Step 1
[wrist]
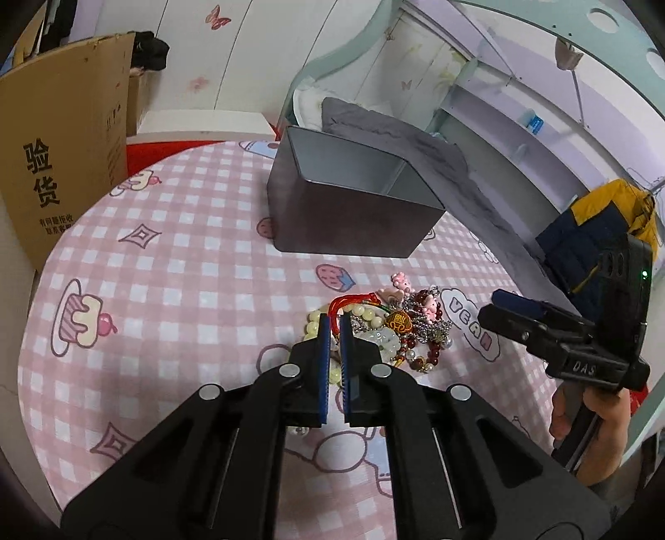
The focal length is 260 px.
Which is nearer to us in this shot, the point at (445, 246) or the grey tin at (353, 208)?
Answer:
The grey tin at (353, 208).
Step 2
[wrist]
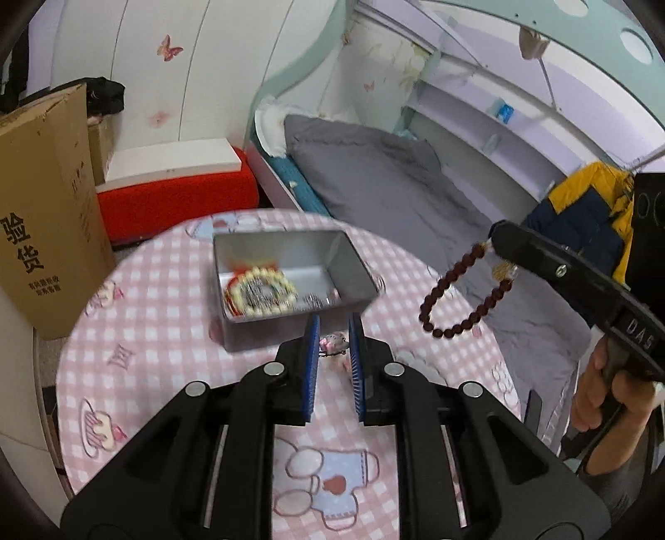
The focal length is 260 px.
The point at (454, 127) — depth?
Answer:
About 1429 mm.
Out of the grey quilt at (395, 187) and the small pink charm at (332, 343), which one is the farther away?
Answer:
The grey quilt.
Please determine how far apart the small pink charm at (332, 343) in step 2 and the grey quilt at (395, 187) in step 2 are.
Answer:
About 1035 mm.
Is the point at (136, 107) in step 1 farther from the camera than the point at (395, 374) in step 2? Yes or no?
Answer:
Yes.
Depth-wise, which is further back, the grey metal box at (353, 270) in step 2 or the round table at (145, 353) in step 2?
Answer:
The grey metal box.
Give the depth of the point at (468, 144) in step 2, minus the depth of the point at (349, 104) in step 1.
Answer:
216 mm.
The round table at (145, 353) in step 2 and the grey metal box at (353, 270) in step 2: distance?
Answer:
About 227 mm.
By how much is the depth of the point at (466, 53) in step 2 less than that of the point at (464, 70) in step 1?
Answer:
195 mm.
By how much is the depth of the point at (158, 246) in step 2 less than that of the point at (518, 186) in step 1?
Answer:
1014 mm.
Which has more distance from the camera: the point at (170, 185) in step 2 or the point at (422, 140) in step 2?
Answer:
The point at (422, 140) in step 2.
